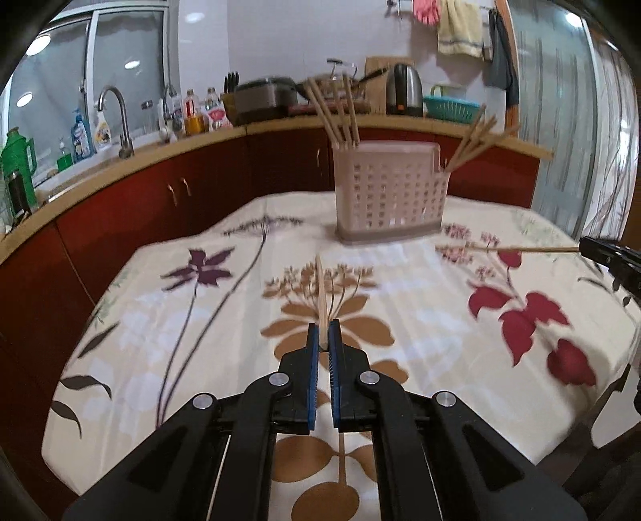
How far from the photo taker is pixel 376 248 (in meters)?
0.36

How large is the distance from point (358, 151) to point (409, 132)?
0.50 metres

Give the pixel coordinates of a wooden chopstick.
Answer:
(321, 287)

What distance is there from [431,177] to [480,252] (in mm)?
146

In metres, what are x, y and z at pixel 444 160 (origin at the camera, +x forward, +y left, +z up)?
(0.653, -0.386, 0.344)

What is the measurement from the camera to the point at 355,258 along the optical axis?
34.3 cm

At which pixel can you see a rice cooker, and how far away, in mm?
(265, 96), 875 mm

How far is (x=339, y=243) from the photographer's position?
38.0 cm

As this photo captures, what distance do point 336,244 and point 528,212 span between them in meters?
0.57

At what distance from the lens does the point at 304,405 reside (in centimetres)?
7.0

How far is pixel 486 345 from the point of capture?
8.03 inches

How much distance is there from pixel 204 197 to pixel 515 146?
40.90 inches

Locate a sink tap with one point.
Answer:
(125,135)

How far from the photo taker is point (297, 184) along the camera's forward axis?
92.4 cm

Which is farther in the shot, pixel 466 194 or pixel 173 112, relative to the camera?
pixel 173 112

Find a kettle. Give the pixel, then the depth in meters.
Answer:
(407, 90), 0.680 meters

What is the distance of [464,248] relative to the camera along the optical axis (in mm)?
353

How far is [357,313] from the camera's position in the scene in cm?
25.9

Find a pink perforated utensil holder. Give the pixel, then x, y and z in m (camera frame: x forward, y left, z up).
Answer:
(391, 196), at (0.332, -0.099, 0.103)

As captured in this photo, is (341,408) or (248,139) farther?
(248,139)

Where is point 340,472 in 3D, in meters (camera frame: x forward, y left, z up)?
(0.129, -0.013, -0.143)

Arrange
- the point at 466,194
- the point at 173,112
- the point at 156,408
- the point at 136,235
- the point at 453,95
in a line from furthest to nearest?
the point at 173,112, the point at 453,95, the point at 466,194, the point at 136,235, the point at 156,408

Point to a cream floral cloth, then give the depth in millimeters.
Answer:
(401, 321), 245 millimeters
